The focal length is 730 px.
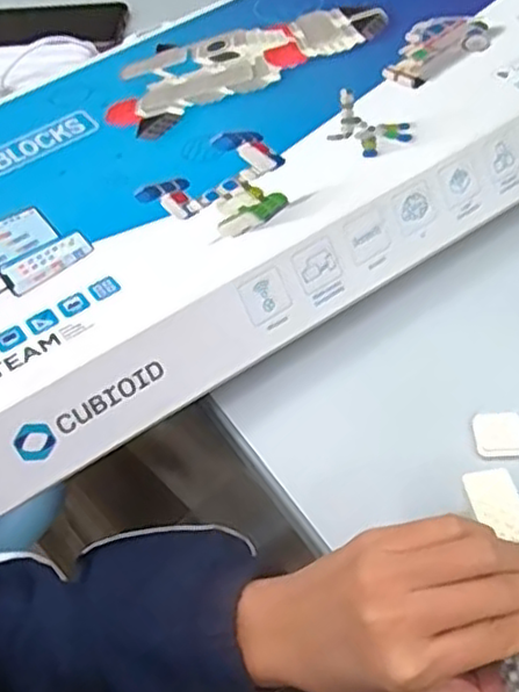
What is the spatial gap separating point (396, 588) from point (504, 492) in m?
0.100

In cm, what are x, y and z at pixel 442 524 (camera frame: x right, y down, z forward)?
(7.7, 7.5, 30.1)

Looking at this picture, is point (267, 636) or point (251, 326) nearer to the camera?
point (267, 636)

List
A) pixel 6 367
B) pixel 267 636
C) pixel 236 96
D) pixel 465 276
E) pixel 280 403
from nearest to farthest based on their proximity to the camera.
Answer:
pixel 267 636 < pixel 6 367 < pixel 280 403 < pixel 465 276 < pixel 236 96

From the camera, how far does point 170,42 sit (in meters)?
0.621

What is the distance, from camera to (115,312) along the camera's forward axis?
42.1cm

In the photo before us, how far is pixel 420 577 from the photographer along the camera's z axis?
29.1 centimetres

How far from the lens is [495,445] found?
418mm

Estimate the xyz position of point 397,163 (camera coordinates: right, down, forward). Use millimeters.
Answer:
(89, -116, 479)

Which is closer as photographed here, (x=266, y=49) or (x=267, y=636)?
(x=267, y=636)

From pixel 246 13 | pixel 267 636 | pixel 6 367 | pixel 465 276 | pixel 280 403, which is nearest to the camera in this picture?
pixel 267 636

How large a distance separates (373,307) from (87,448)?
0.700 feet

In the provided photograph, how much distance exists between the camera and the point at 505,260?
51.1cm

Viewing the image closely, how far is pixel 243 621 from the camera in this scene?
33.4 centimetres

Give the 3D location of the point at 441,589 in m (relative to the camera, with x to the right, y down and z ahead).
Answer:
(0.074, 0.099, 0.288)

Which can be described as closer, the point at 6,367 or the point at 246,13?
the point at 6,367

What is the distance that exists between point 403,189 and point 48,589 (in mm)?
315

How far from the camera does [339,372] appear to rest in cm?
46.4

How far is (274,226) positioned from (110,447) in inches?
6.51

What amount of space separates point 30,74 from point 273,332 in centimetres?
36.9

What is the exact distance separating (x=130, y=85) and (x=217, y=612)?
419 millimetres

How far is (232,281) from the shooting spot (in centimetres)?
42.5

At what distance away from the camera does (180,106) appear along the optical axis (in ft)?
1.840
